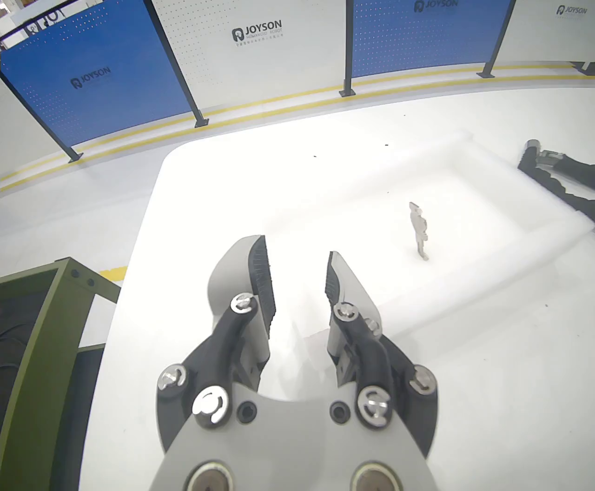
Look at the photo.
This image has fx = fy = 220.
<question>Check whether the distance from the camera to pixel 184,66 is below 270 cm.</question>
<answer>Yes</answer>
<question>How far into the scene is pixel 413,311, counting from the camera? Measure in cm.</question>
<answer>Looks like 14.0 cm.</answer>
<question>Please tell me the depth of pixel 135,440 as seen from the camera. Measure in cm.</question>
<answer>I'd say 14.5 cm.</answer>
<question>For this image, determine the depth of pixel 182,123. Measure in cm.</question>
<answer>Approximately 204.1 cm.</answer>
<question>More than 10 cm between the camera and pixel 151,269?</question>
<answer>Yes</answer>
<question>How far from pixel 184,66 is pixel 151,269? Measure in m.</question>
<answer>roughly 2.259 m</answer>
